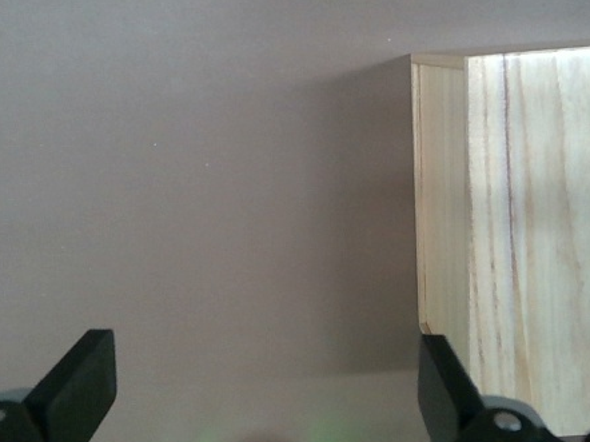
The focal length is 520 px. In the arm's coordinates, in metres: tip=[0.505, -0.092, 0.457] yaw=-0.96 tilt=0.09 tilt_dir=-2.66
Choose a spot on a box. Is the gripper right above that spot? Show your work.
Box: at (575, 230)
Spot straight below the gripper: (296, 150)
Error right in the image ~ 0.231 m
Error up in the image ~ -0.040 m
Image right, in the arm's axes = (cos(yaw), sin(yaw)) = (cos(-0.96), sin(-0.96)) = (0.574, -0.819)
Image up, in the arm's axes = (-sin(yaw), cos(yaw)) = (0.819, 0.574)
Move = error right * image right + error up * image up = 0.231 * (0.574, -0.819) + (-0.040) * (0.819, 0.574) = (0.100, -0.212) m
Goal = tip + move = (0.505, -0.092) + (0.100, -0.212) = (0.605, -0.304) m
Length of the move = sqrt(0.100**2 + (-0.212)**2) = 0.234 m
Lined up (within 0.02 m)? 0.234 >= 0.02, so no
